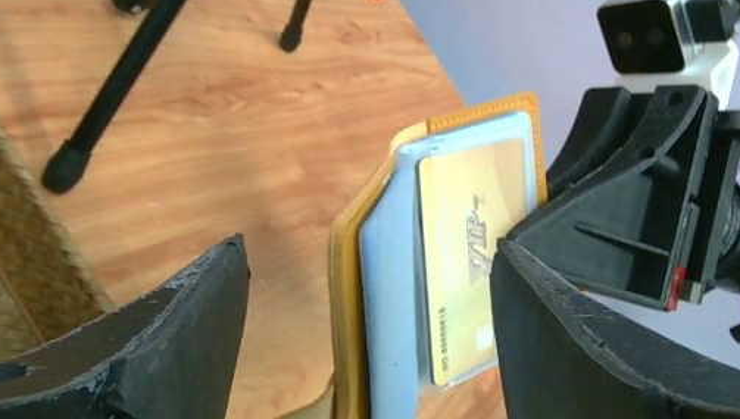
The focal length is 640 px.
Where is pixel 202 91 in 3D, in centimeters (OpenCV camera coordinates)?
(-12.1, -8.5, 45.7)

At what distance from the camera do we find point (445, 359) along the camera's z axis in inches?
8.91

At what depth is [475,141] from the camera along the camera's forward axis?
8.86 inches

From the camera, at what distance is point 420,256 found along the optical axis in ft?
0.700

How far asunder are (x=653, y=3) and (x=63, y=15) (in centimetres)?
35.0

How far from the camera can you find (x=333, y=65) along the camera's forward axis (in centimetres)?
60.3

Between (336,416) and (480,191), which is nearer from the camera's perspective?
(336,416)

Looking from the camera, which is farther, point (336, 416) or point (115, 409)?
point (336, 416)

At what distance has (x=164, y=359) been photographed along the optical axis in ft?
0.284

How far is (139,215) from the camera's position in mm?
370

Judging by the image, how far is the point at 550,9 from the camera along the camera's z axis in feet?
2.414

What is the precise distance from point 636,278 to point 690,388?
222mm

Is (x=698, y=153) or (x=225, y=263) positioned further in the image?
(x=698, y=153)

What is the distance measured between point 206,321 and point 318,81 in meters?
0.481

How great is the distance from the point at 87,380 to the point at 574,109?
738 millimetres

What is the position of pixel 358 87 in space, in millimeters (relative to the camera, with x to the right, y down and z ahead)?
(-11, -119, 613)

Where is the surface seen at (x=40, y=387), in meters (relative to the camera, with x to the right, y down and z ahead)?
(-0.035, 0.019, 0.067)

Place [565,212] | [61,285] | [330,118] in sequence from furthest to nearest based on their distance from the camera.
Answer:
[330,118] → [61,285] → [565,212]

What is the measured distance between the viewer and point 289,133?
0.503 m

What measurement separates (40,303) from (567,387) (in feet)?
0.869

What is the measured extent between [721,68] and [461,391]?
29.8 centimetres

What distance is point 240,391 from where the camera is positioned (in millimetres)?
359

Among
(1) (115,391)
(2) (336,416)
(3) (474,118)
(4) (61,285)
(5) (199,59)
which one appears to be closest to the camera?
(1) (115,391)
